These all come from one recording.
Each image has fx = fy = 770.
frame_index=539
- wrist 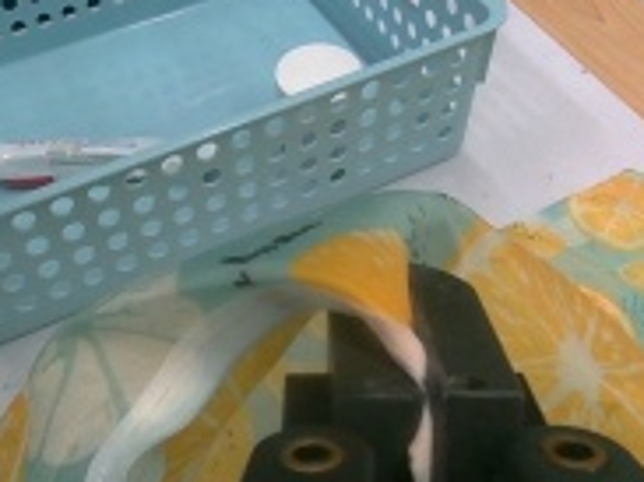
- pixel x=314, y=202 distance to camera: 14.3 inches
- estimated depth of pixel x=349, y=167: 14.1 inches
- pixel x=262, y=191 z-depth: 13.4 inches
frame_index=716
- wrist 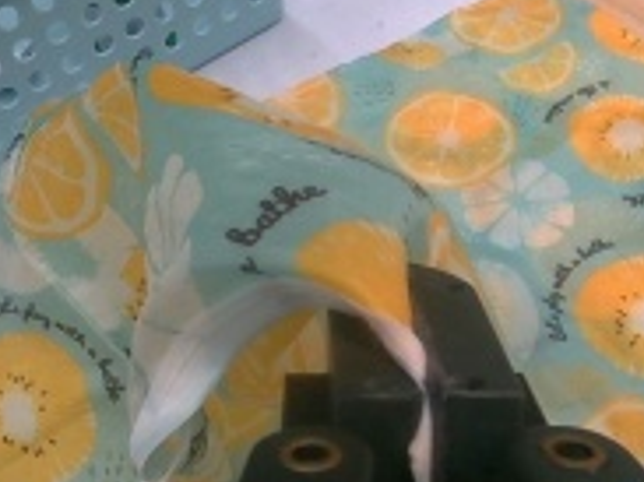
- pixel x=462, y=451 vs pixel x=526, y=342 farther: Pixel x=526, y=342
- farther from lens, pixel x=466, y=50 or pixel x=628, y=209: Pixel x=466, y=50
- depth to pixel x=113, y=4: 12.2 inches
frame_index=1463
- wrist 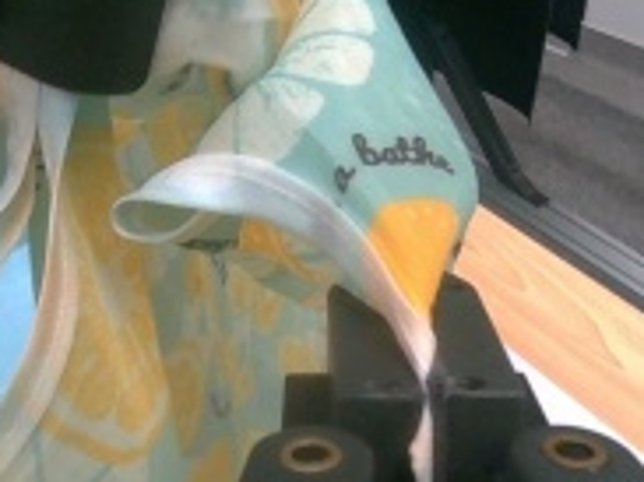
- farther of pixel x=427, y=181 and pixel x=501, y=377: Pixel x=427, y=181
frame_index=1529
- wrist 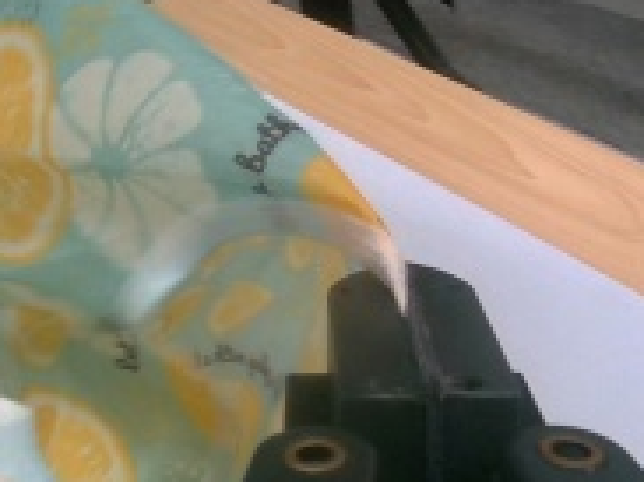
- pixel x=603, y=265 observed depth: 15.7 inches
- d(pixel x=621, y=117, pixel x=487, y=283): 45.3 inches
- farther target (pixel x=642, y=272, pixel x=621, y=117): Pixel x=621, y=117
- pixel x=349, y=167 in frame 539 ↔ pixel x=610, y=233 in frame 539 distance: 4.9 inches
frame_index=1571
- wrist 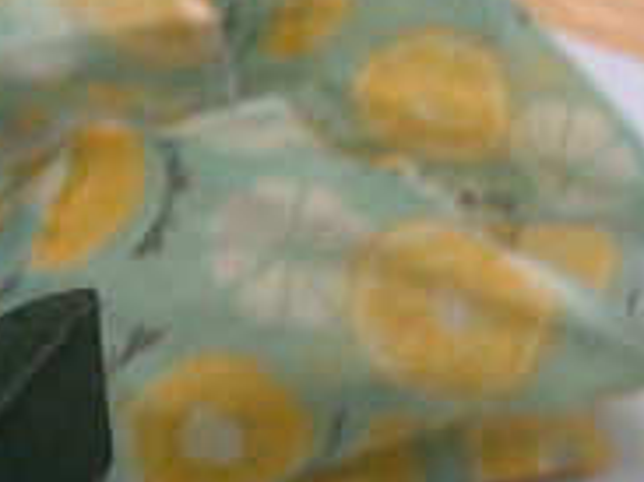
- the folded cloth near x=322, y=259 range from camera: 7.7 inches
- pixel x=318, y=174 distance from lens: 8.0 inches
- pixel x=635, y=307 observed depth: 8.4 inches
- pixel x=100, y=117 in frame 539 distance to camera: 16.7 inches
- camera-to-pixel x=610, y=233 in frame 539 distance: 13.9 inches
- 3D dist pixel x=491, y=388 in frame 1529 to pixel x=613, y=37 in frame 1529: 64.2 inches
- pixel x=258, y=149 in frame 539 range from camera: 12.5 inches
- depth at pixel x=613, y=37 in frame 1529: 61.0 inches
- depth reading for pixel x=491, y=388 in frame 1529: 3.1 inches
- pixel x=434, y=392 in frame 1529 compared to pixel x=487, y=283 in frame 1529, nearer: Pixel x=434, y=392 in frame 1529
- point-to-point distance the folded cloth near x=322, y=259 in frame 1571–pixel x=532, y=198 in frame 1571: 3.0 inches
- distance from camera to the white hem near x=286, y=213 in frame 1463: 3.7 inches
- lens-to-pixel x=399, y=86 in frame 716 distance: 13.0 inches
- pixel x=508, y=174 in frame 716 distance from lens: 11.8 inches
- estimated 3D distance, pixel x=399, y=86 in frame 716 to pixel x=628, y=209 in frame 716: 4.3 inches
